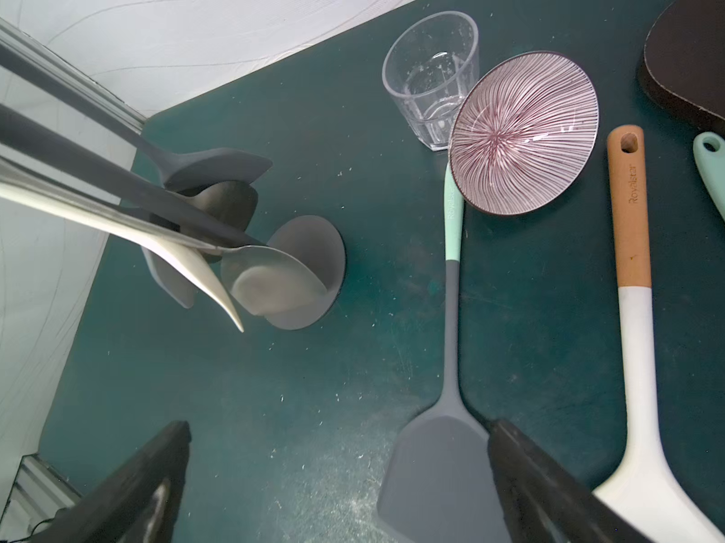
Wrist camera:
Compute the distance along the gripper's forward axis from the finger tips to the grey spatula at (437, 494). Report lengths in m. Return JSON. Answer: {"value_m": 0.081}
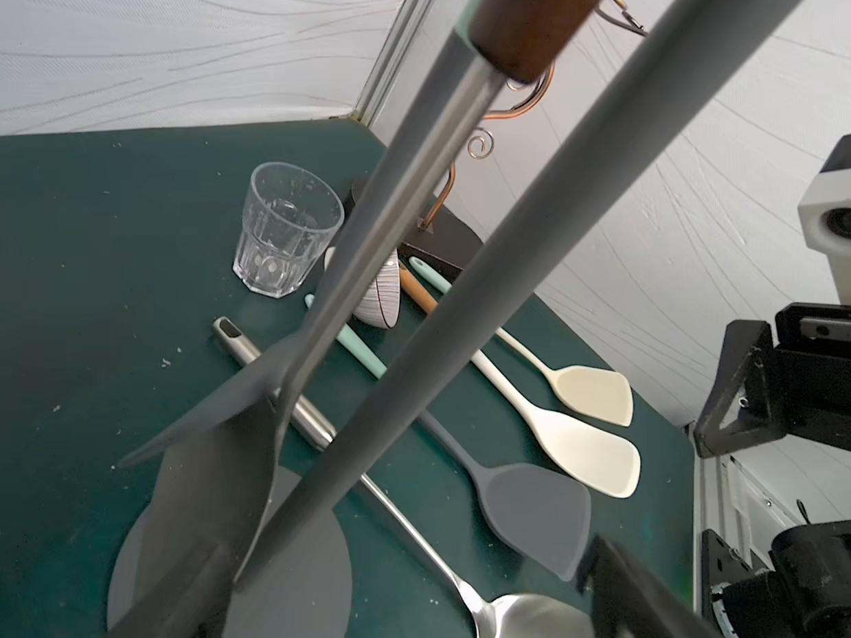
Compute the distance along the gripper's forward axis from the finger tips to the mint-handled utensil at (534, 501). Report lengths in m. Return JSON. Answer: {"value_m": 0.224}
